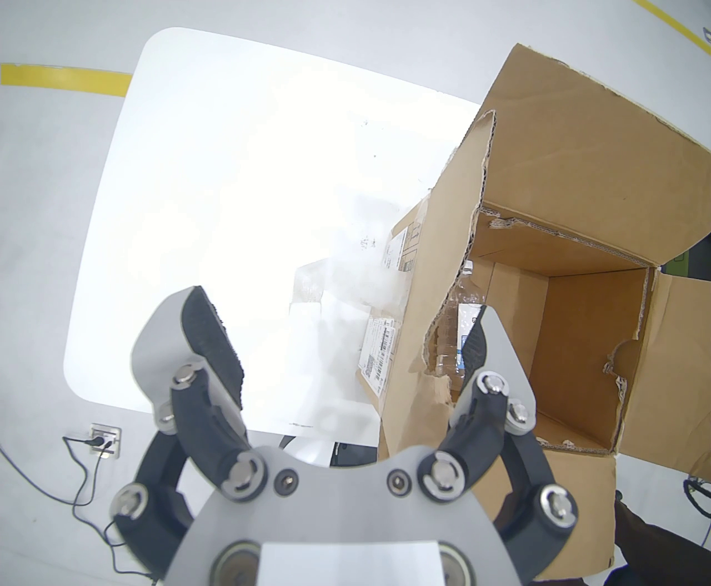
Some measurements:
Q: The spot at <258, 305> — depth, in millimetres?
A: About 396mm.
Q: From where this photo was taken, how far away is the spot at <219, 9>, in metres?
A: Around 0.965m.
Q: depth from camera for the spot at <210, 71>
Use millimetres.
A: It's 386mm away.
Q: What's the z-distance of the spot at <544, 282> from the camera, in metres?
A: 0.447m, roughly.
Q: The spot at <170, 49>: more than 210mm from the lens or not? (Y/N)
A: Y
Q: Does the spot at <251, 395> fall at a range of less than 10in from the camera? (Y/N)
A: N
